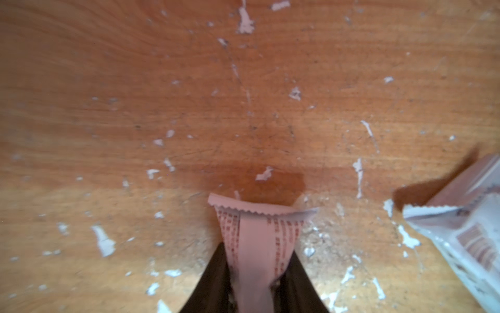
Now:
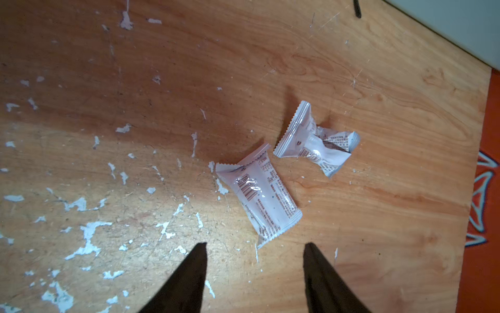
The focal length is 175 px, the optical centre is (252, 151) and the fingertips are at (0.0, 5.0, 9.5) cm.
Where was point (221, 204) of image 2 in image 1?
[410, 263]
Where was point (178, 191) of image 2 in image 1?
[343, 250]
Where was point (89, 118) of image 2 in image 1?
[224, 169]
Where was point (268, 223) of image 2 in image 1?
out of view
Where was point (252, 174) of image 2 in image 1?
[488, 222]
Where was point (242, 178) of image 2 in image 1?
[467, 231]
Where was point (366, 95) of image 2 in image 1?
out of view
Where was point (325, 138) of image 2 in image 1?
out of view
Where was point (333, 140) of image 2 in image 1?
out of view
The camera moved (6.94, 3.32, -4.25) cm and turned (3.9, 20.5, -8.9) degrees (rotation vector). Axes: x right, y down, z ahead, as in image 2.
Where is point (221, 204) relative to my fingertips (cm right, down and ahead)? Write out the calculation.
In image 1: (410, 263)
Lens distortion: small
Without the rotation = (410, 263) rotated by (-3.9, -20.5, 8.9) degrees = (310, 272)
Disparity in x = 310 − 221 = 89 px
Pixels from centre = 310 − 252 = 58 px
Depth = (focal length × move right − pixels from centre × move ahead) / disparity = (175 × 6.94 − 58 × (-4.25)) / 89 = (1214.5 − (-246.5)) / 89 = 1461 / 89 = 16.4 cm
Right of the camera ≈ -2.9 cm
Down from the camera ≈ 4.6 cm
Offset = (right, down, depth) − fingertips = (-2.9, 4.6, 16.4) − (0.0, 5.0, 9.5) = (-2.9, -0.4, 6.9) cm
Between the fingers? no
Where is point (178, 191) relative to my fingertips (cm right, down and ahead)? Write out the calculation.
In image 1: (343, 250)
Lens distortion: small
Without the rotation = (343, 250) rotated by (-3.9, -20.5, 8.9) degrees = (260, 264)
Disparity in x = 260 − 178 = 82 px
Pixels from centre = 260 − 252 = 8 px
Depth = (focal length × move right − pixels from centre × move ahead) / disparity = (175 × 6.94 − 8 × (-4.25)) / 82 = (1214.5 − (-34)) / 82 = 1248.5 / 82 = 15.2 cm
Right of the camera ≈ -6.4 cm
Down from the camera ≈ 3.2 cm
Offset = (right, down, depth) − fingertips = (-6.4, 3.2, 15.2) − (0.0, 5.0, 9.5) = (-6.4, -1.8, 5.7) cm
Between the fingers? no
